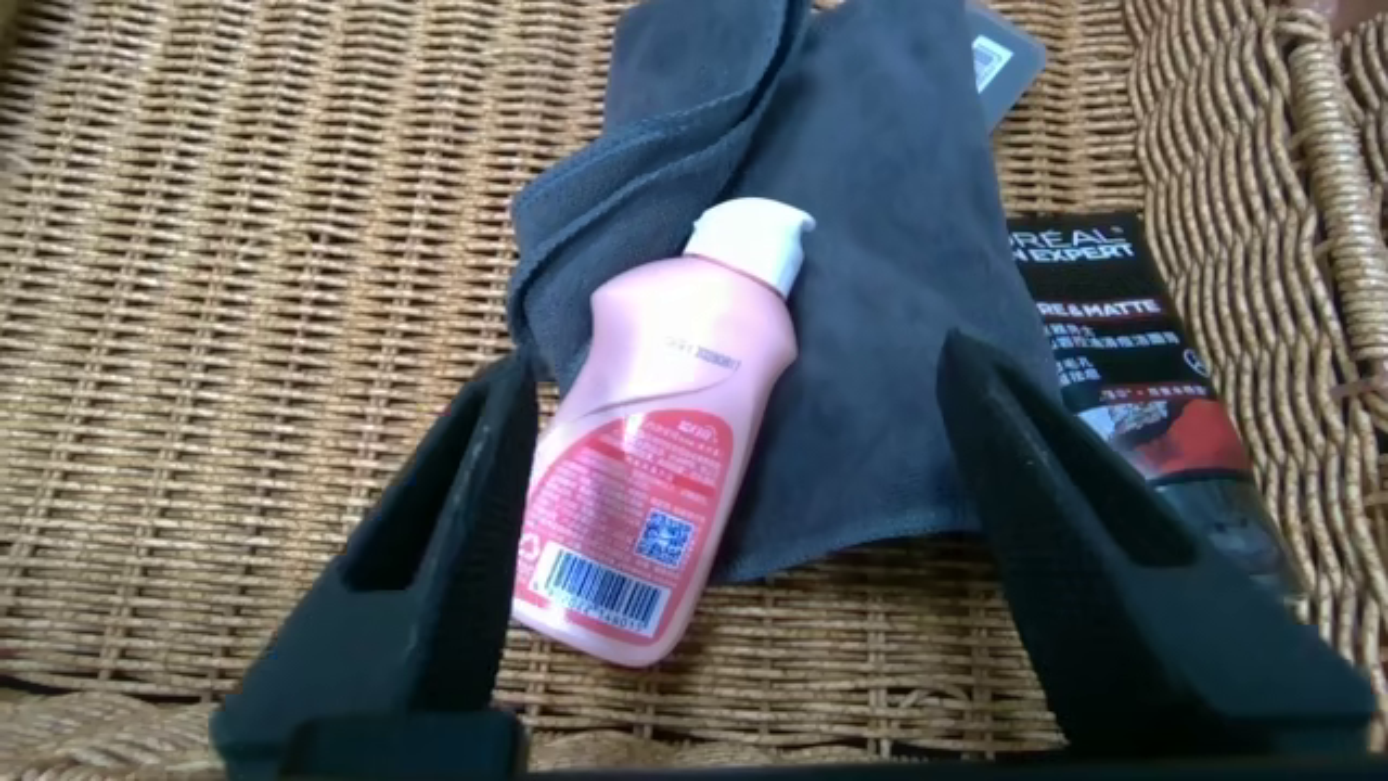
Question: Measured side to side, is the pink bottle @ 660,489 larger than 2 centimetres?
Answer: Yep.

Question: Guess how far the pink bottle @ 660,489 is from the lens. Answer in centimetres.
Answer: 15.9 centimetres.

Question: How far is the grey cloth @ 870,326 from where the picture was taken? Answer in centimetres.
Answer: 17.9 centimetres.

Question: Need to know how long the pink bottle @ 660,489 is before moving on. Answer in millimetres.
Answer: 113 millimetres.

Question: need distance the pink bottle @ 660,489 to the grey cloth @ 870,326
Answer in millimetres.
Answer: 69 millimetres.

